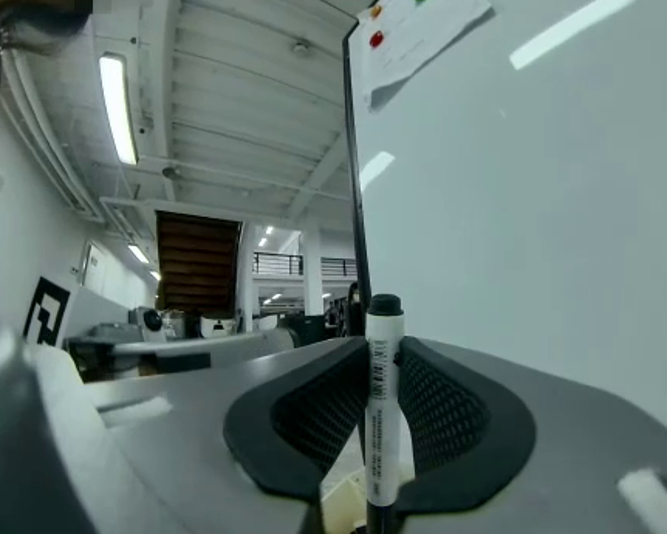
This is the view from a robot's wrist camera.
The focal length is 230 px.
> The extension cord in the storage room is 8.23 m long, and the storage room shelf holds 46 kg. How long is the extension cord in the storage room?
8.23 m
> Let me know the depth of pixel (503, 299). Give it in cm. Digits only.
12.6
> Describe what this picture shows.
A gripper with two dark, textured fingers holds a marker upright beside a whiteboard in a large indoor space with a white ceiling, pipes and long ceiling lights.
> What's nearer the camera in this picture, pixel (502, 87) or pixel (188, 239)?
pixel (502, 87)
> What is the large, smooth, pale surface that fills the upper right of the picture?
It is a whiteboard.
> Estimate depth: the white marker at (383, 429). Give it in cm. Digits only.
10.6
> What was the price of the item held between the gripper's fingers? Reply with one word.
Unknown
